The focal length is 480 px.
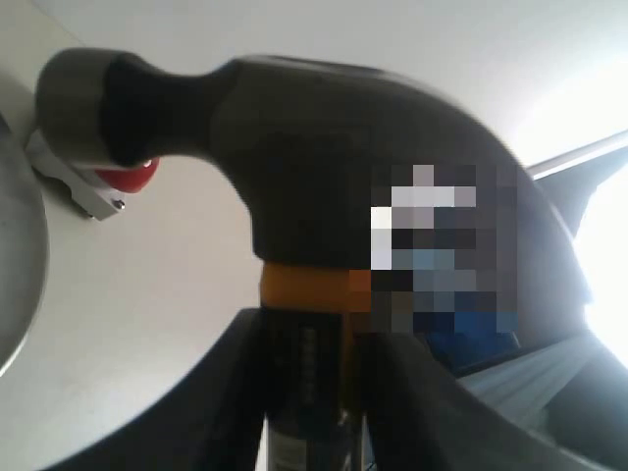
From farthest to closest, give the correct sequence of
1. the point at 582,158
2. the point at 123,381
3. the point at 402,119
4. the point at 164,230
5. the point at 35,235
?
the point at 582,158
the point at 164,230
the point at 123,381
the point at 35,235
the point at 402,119

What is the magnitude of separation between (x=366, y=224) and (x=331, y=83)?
2.6cm

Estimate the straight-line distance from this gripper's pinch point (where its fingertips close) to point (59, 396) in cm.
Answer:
25.8

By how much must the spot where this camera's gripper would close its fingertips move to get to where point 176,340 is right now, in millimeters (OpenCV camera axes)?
(-130, 88, 338)

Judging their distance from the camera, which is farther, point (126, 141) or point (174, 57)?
point (174, 57)

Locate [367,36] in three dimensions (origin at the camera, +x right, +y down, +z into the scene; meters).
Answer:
(0.068, -0.219, 0.601)

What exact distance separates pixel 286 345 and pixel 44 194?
330mm

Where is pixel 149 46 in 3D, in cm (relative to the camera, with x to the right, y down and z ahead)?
(-17.6, -18.0, 52.5)

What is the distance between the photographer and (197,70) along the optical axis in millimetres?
571

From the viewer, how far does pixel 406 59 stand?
0.662 metres

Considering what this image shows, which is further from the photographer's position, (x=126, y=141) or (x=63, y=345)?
(x=63, y=345)

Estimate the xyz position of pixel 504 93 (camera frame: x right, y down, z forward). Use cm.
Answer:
(32.0, -20.0, 81.0)

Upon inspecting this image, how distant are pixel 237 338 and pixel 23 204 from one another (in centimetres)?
28.5

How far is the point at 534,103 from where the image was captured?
2.828 feet

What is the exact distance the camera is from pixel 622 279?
4.210ft

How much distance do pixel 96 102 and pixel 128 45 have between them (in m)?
0.490

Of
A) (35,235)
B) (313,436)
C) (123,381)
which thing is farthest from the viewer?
(123,381)

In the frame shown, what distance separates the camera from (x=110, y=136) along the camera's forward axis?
85 mm

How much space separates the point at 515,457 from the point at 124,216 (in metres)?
0.445

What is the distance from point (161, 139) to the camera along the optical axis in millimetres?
88

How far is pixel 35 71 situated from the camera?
415 mm

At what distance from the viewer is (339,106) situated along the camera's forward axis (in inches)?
3.16

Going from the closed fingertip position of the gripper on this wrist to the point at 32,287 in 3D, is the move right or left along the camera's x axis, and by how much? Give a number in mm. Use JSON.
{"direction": "left", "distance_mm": 173}

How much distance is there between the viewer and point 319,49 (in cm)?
58.9

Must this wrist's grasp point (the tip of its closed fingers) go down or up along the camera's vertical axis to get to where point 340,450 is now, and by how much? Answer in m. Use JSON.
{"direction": "down", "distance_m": 0.021}
